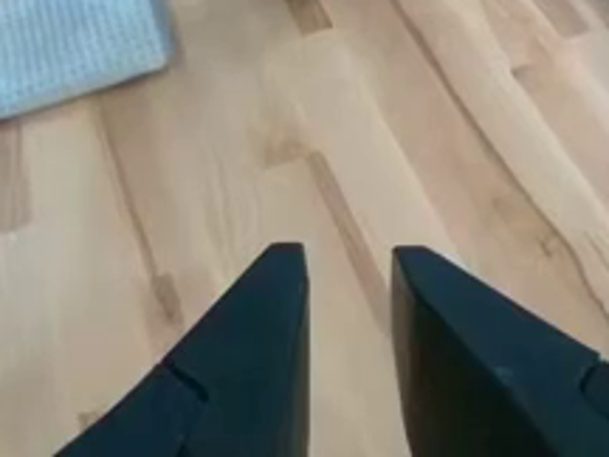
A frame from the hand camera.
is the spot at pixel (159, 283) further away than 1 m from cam No.
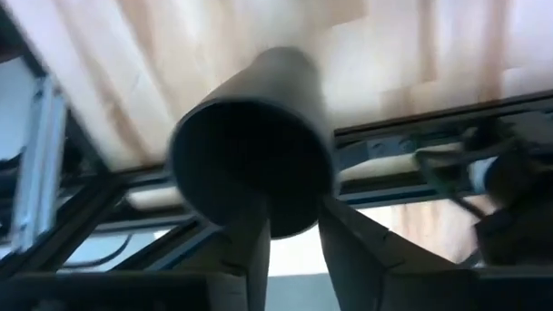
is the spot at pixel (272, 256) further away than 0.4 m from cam No.
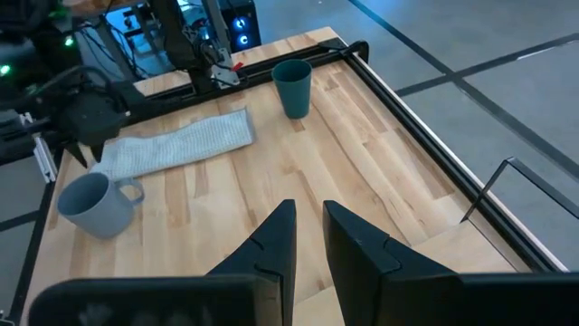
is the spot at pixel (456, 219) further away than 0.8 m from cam No.
